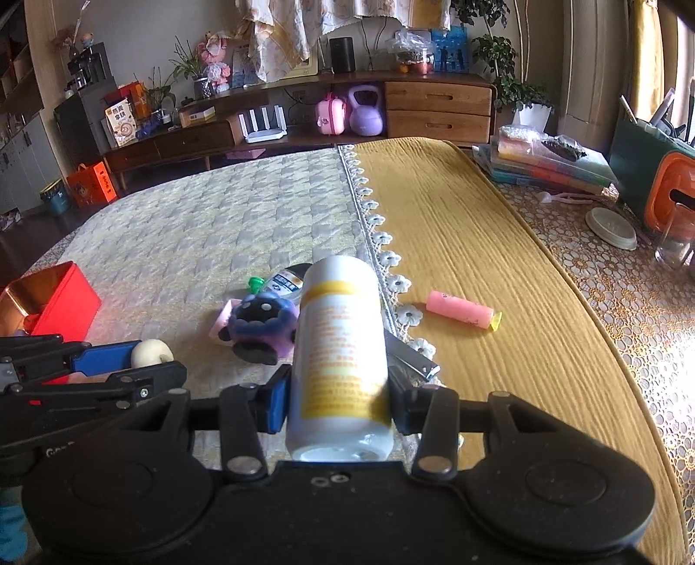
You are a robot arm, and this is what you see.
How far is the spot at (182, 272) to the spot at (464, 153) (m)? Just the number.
0.461
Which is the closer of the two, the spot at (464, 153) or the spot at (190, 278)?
spot at (190, 278)
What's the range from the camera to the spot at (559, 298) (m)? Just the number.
0.245
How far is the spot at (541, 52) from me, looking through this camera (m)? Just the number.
1.003
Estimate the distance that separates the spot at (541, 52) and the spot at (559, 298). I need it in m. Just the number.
1.611
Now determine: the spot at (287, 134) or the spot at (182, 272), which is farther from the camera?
spot at (287, 134)
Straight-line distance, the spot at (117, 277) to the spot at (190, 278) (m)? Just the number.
0.126
